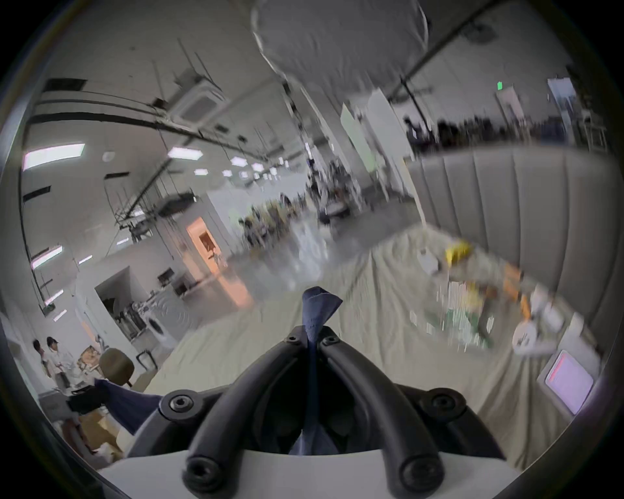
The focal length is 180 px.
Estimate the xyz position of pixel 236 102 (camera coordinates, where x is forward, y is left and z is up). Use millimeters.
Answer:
(4734, 2634, 5120)

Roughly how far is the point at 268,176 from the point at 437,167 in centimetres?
741.3

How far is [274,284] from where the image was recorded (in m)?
2.77

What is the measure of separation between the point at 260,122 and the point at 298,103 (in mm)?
1891

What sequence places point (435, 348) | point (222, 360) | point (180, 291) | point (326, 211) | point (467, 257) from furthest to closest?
point (180, 291)
point (326, 211)
point (222, 360)
point (467, 257)
point (435, 348)

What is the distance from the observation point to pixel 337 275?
3.186ft

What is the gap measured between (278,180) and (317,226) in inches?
142.12

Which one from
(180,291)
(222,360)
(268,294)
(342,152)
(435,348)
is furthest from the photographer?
(180,291)

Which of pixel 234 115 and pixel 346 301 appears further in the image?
pixel 234 115

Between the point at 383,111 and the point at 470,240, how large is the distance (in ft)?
8.12

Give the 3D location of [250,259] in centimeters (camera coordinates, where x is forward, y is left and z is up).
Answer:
(564.4, 197.8, -32.1)

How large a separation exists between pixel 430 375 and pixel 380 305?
32.1cm

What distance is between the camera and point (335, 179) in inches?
151.66

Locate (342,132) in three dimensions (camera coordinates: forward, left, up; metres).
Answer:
(4.954, -0.926, 3.663)

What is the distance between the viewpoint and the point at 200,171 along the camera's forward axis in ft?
21.46

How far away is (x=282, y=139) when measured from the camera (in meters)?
6.90

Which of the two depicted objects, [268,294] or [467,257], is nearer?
[467,257]

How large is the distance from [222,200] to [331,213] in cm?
526.6

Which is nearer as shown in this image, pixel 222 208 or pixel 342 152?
pixel 342 152

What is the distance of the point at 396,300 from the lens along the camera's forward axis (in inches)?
23.18

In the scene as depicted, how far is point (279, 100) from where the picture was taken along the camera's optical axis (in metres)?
5.78

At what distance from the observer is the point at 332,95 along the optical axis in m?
4.60

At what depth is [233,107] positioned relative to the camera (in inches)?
192.08
